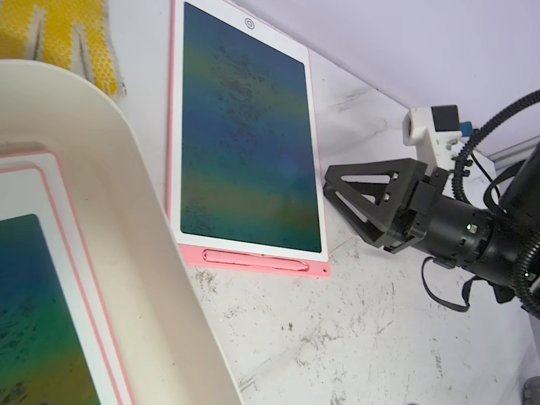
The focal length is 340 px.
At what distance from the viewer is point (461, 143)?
1.350 ft

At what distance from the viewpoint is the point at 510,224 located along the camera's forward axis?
0.34 metres

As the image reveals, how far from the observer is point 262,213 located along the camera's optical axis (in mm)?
342

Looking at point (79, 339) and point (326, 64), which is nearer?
point (79, 339)

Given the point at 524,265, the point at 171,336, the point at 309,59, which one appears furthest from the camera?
the point at 309,59

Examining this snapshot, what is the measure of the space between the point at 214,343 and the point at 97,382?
7.3 cm

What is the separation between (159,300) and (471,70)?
59.9 centimetres

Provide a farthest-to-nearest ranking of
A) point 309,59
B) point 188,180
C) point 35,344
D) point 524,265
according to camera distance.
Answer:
point 309,59 > point 524,265 > point 188,180 > point 35,344

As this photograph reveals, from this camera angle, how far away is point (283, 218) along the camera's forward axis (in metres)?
0.36

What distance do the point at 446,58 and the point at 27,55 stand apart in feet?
1.83

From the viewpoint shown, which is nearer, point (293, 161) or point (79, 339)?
point (79, 339)

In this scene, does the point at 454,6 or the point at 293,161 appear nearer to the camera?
the point at 293,161

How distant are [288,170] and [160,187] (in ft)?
0.50

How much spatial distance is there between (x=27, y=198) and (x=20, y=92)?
0.06 metres

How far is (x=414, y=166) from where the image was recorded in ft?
1.14

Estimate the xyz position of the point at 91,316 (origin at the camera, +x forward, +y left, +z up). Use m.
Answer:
(0.193, 0.110, -0.066)

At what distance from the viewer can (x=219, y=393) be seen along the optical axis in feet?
0.65

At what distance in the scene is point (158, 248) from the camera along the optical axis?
0.20 metres

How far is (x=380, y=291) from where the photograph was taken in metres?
0.42

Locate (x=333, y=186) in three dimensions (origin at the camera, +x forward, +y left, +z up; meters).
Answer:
(0.380, -0.067, 0.015)

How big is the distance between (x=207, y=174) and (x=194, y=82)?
0.300 feet

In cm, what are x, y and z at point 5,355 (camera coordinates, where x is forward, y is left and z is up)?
(16.1, 14.2, -7.6)

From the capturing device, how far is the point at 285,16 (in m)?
0.47
